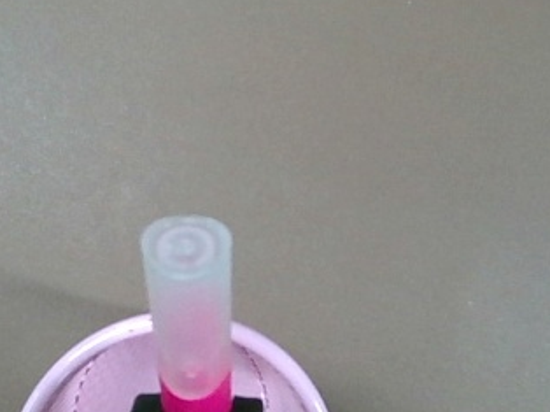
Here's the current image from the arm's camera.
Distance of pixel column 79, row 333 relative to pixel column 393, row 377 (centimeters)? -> 13.2 cm.
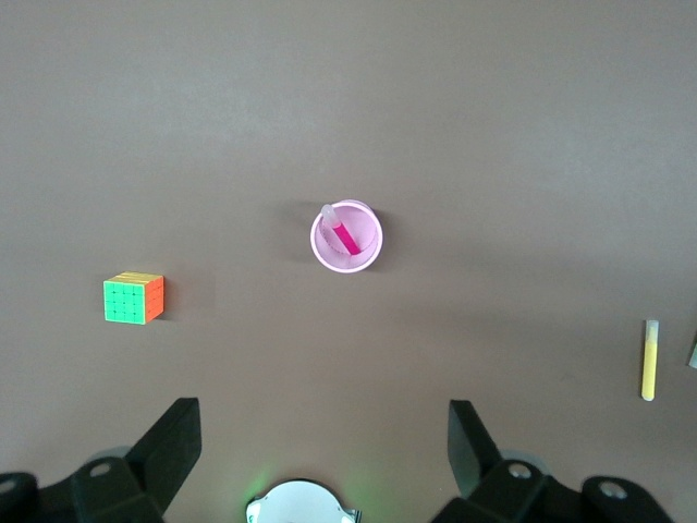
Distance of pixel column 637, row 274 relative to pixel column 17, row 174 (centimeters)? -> 93.6 cm.
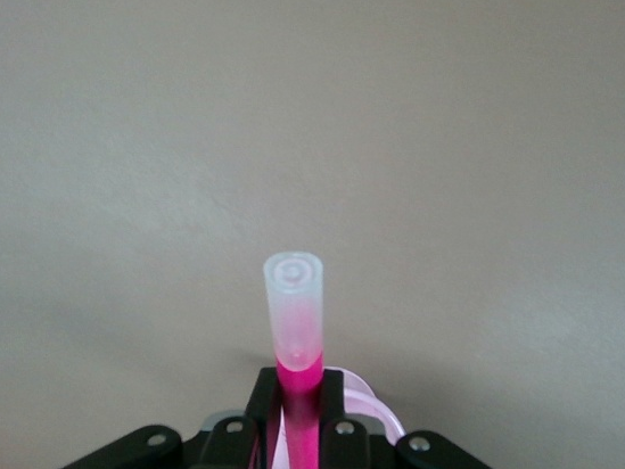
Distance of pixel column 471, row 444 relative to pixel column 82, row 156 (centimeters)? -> 40.5 cm.
